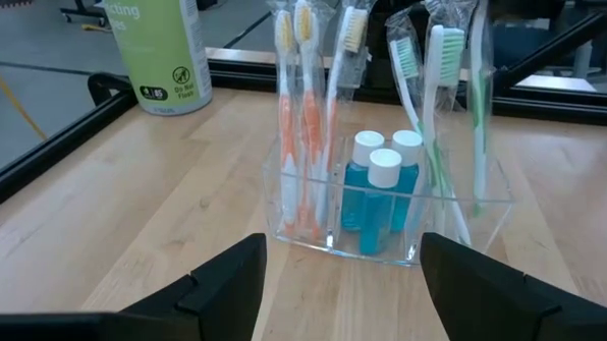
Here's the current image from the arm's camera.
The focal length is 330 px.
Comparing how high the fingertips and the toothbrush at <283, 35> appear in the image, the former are lower.
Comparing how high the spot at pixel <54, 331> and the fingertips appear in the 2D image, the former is lower.
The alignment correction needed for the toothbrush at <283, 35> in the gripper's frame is 0.033 m to the left and 0.079 m up.
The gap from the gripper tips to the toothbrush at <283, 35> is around 0.201 m.
